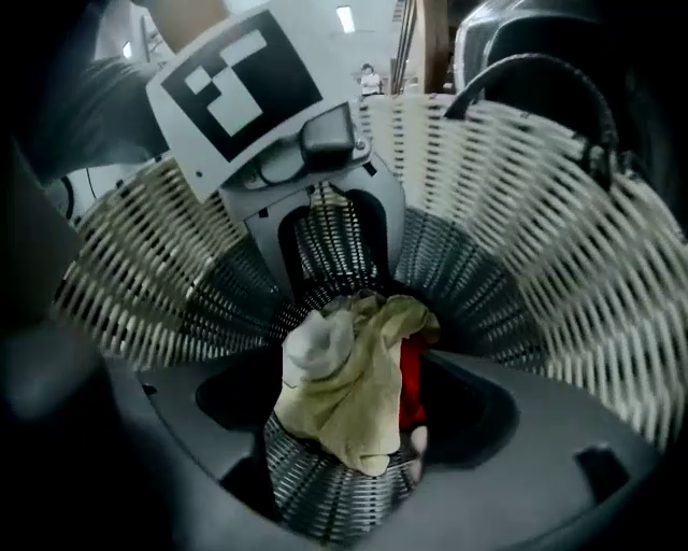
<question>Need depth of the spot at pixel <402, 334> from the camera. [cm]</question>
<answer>28.1 cm.</answer>
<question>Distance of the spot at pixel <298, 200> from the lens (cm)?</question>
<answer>11.6 cm.</answer>
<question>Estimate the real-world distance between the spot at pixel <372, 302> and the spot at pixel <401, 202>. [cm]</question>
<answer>24.8 cm.</answer>
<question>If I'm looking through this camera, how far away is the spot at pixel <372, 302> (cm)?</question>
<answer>33.9 cm.</answer>
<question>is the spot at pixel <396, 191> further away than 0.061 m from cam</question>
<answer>Yes.</answer>
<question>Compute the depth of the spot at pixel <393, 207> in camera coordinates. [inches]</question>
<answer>4.9 in.</answer>
